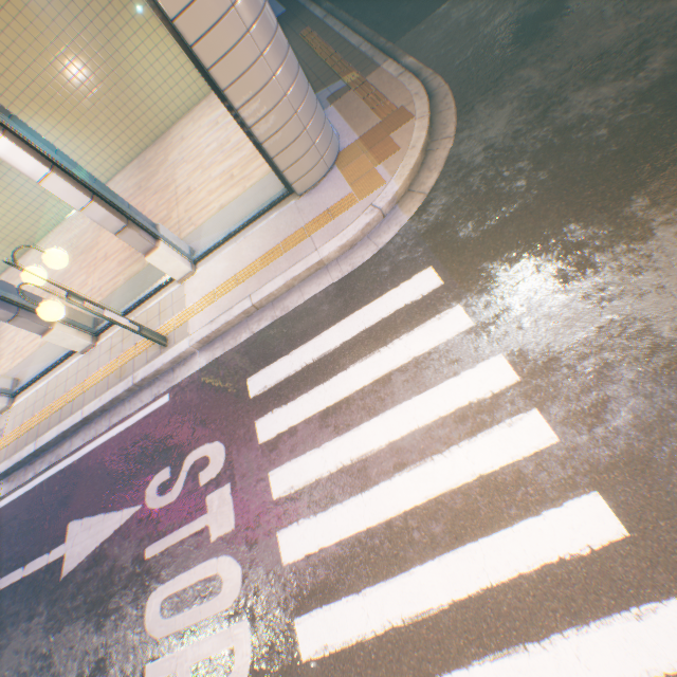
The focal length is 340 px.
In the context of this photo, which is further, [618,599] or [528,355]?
[528,355]

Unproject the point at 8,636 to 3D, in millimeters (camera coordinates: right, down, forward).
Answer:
(-5114, 4622, 5254)

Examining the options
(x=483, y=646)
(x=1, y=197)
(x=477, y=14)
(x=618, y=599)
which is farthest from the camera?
(x=1, y=197)

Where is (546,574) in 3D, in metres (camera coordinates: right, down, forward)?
(1.72, 1.95, 2.79)

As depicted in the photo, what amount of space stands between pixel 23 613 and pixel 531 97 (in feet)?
36.3

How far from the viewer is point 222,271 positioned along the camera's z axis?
6.36 meters

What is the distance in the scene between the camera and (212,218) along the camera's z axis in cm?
742

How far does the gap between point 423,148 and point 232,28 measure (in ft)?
9.98

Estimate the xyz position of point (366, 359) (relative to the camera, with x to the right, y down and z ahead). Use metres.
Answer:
(0.37, 0.27, 4.41)

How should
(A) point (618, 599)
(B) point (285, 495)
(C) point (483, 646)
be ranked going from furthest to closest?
1. (B) point (285, 495)
2. (C) point (483, 646)
3. (A) point (618, 599)

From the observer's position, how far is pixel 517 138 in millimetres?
4793

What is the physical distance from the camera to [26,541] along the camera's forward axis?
6.02 m

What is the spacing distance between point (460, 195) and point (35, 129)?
41.3 ft

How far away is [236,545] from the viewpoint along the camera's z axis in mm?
4156

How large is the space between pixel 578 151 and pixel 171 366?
6930 mm

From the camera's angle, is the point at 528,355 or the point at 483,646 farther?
the point at 528,355

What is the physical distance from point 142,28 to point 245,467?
1179 centimetres

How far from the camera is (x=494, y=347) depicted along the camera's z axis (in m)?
3.74

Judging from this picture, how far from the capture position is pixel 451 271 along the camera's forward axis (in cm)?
439

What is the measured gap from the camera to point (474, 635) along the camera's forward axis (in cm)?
284

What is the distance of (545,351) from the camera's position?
3.49 meters

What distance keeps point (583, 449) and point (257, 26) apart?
6.13 m
